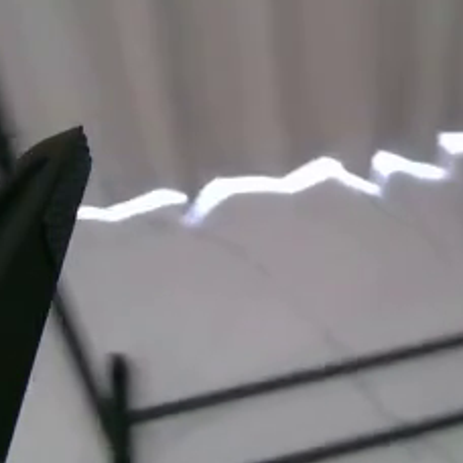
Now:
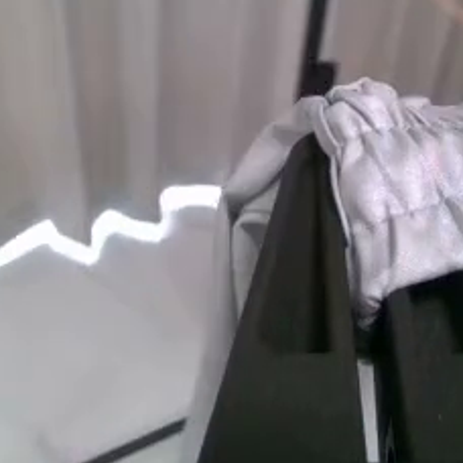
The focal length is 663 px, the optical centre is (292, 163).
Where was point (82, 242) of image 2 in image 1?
[363, 178]
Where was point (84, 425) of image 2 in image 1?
[369, 331]
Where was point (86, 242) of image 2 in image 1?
[366, 178]
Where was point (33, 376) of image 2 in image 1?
[323, 285]
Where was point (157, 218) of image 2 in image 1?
[436, 162]
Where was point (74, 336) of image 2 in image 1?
[359, 256]
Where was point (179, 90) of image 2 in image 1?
out of view
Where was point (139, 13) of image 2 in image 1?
out of view
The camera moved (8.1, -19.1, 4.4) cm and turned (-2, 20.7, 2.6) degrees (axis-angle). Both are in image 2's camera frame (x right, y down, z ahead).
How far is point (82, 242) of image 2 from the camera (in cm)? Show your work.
Same point in image 1: (363, 178)
Lens distortion: small
Without the rotation = (363, 178) rotated by (2, -20.7, -2.6) degrees = (120, 157)
Shift in y = 157 − 242 = -85 px
Pixels from centre = 157 − 163 = -6 px
Depth = (focal length × move down − pixels from centre × move ahead) ÷ shift = (663 × (-19.1) − (-6) × 4.4) ÷ (-85) = (-12663.3 − (-26.4)) ÷ (-85) = -12636.9 ÷ (-85) = 148.7 cm
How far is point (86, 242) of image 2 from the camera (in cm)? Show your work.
Same point in image 1: (366, 178)
Lens distortion: small
Without the rotation = (366, 178) rotated by (2, -20.7, -2.6) degrees = (123, 157)
Shift in y = 157 − 242 = -85 px
Pixels from centre = 157 − 163 = -6 px
Depth = (focal length × move down − pixels from centre × move ahead) ÷ shift = (663 × (-19.1) − (-6) × 4.4) ÷ (-85) = (-12663.3 − (-26.4)) ÷ (-85) = -12636.9 ÷ (-85) = 148.7 cm
